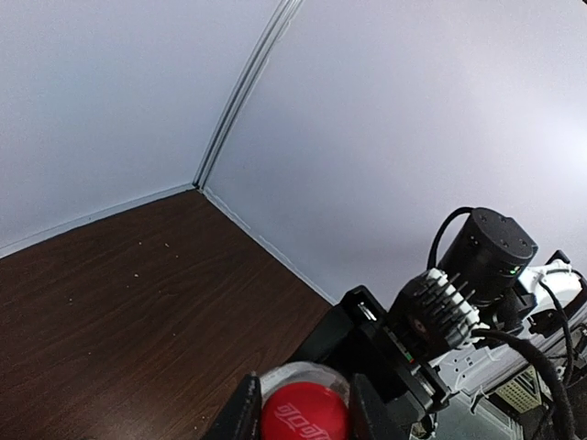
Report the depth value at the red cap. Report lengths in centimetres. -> 7.1 cm
